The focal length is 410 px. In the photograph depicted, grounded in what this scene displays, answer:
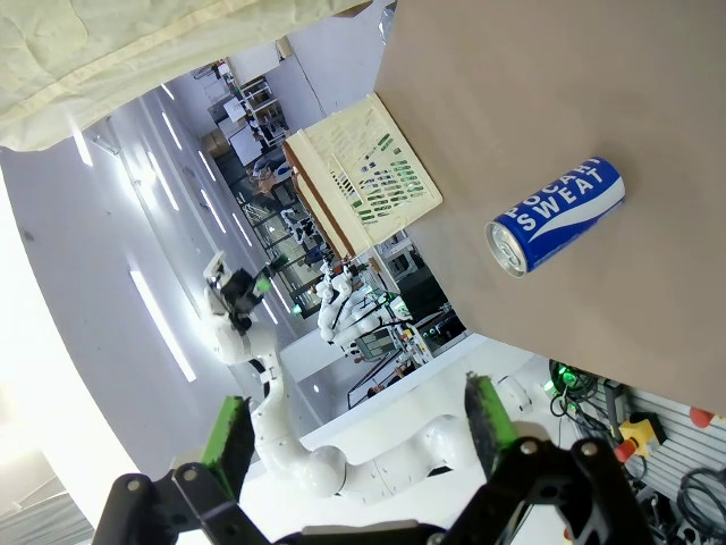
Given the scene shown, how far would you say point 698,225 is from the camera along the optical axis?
24.2cm

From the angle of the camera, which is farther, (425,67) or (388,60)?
(388,60)

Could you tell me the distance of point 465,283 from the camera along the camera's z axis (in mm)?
904

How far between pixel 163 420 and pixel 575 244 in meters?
2.89

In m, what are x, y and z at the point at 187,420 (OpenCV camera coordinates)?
(-1.381, 1.103, 2.864)

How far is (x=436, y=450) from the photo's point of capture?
34.95 inches

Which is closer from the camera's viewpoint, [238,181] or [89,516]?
[89,516]

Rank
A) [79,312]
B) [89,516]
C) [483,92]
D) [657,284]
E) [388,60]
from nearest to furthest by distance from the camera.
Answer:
[657,284], [483,92], [388,60], [89,516], [79,312]

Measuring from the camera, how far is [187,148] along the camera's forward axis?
5599 millimetres

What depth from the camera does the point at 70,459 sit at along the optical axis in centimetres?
173.6

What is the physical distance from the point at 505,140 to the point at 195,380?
11.665 ft

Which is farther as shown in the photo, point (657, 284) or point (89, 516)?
point (89, 516)

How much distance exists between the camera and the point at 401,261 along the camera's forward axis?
13.543ft

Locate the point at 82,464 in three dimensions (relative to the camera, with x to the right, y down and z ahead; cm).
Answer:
(-161.6, 106.0, 176.1)

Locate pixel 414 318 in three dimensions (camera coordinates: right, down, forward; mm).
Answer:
(460, 331, 3544)

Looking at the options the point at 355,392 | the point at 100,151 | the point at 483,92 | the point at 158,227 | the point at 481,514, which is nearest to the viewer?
the point at 481,514

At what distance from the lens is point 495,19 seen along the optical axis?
0.33m

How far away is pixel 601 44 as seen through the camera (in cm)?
23.6

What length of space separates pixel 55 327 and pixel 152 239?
232.4 cm

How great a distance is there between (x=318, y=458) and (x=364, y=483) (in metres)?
0.13

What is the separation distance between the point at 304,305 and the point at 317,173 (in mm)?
5349

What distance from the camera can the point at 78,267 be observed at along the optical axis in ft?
7.81

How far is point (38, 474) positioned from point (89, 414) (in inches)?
33.79
